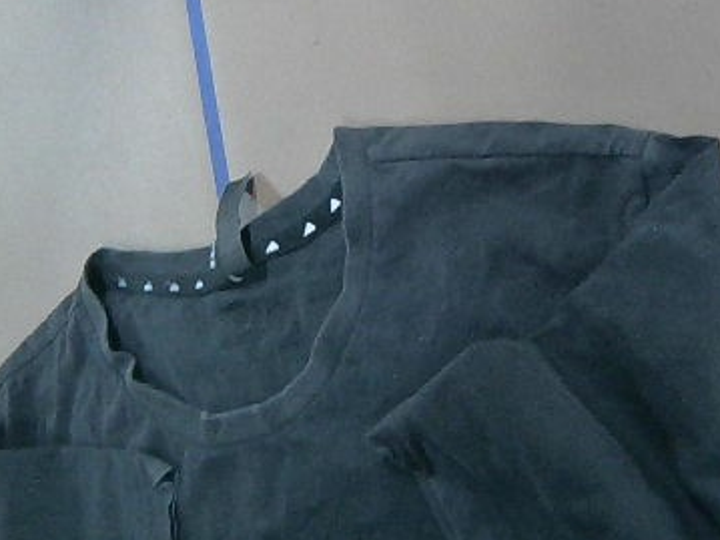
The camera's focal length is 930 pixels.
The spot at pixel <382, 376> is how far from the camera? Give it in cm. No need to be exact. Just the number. 40
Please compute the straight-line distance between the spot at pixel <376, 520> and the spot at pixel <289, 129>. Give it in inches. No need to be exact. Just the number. 7
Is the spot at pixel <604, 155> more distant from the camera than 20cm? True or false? true
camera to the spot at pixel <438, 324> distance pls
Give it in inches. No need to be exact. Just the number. 15
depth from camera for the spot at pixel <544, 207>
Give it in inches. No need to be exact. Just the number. 14
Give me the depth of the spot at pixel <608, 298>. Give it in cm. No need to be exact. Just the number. 33
